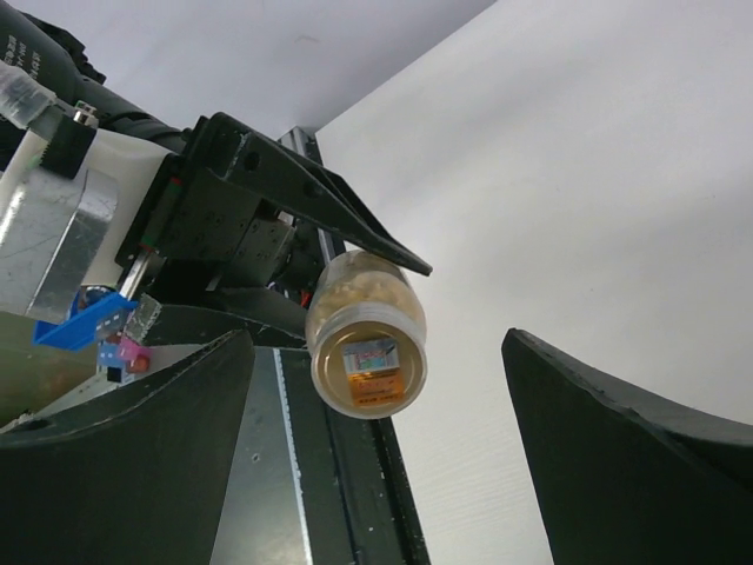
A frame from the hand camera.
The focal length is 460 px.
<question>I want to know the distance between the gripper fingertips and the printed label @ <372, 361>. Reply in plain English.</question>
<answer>The fingertips are 0.6 inches from the printed label @ <372, 361>.</answer>
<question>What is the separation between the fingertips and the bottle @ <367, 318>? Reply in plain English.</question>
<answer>About 0.4 inches from the bottle @ <367, 318>.</answer>
